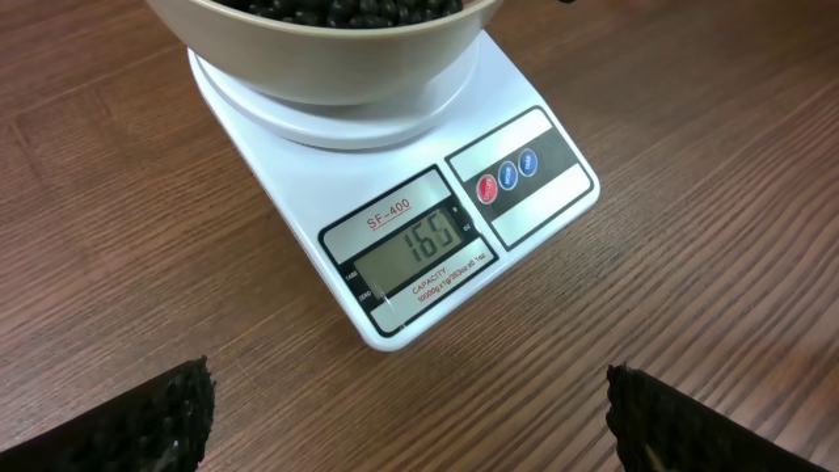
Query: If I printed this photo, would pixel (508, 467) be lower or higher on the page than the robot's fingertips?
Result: lower
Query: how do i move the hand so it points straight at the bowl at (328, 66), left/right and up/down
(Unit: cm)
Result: 2.9 cm left; 6.1 cm up
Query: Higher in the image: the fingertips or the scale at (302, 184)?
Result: the scale at (302, 184)
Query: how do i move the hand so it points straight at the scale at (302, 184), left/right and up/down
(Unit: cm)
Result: 5.3 cm left; 0.9 cm up
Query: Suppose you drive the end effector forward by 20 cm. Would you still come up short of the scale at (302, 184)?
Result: no
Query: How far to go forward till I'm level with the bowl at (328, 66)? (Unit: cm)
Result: approximately 7.6 cm
